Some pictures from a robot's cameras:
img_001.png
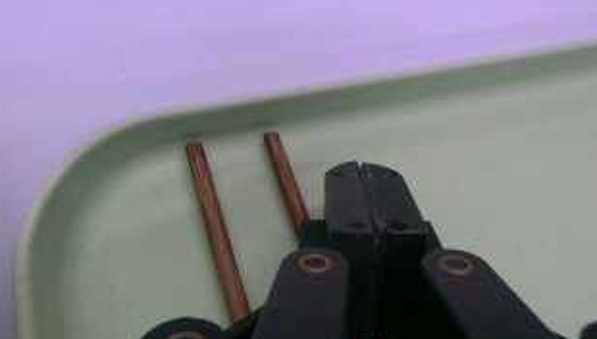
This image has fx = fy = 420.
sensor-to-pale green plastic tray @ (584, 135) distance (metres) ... 0.135
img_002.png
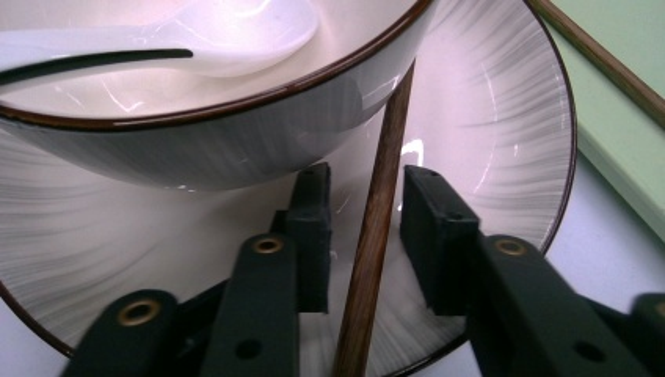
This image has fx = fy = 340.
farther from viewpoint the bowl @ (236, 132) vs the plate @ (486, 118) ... plate
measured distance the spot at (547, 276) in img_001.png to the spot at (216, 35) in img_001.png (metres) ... 0.124
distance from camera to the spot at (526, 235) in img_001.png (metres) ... 0.116
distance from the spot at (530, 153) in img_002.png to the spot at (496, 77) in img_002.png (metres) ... 0.036
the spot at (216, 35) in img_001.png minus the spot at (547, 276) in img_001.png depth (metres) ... 0.028
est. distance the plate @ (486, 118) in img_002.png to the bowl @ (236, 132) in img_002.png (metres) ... 0.103
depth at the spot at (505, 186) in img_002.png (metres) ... 0.107
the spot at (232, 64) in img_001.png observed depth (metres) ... 0.134
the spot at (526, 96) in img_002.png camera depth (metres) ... 0.116
